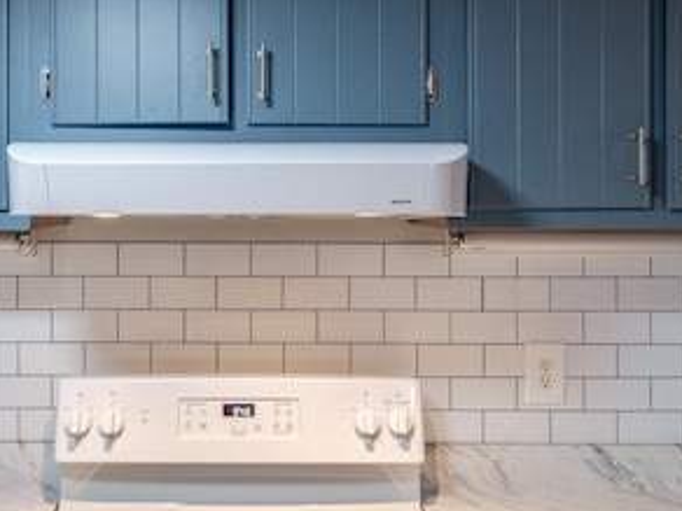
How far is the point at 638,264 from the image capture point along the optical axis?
6.08ft

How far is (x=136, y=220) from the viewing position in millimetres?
1692

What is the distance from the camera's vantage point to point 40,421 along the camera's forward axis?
1.68 meters

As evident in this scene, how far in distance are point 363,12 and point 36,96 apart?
669 millimetres

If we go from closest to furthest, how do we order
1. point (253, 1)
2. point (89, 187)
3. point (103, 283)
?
point (89, 187) → point (253, 1) → point (103, 283)

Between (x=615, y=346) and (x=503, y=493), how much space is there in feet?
1.44

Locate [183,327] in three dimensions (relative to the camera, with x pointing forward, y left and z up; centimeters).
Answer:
(171, 38, -17)

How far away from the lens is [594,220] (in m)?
1.53

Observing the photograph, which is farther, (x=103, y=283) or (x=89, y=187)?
(x=103, y=283)

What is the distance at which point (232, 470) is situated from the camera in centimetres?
162

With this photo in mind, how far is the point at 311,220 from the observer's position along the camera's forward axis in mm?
1748

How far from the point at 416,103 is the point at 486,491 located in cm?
93

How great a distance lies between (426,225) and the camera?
1727 millimetres

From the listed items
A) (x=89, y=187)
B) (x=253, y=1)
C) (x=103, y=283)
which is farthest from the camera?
(x=103, y=283)

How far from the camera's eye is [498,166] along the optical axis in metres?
1.49

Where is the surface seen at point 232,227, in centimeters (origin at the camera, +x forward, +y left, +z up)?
(172, 26, 7)

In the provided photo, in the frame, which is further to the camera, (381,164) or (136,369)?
(136,369)

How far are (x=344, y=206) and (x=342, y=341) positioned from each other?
595 millimetres

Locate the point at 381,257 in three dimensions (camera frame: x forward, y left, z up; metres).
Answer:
(1.76, -0.09, 0.00)

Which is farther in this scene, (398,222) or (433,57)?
(398,222)

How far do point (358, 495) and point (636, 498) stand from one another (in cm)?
65

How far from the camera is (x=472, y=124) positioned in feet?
4.86

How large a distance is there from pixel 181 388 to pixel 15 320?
0.45m
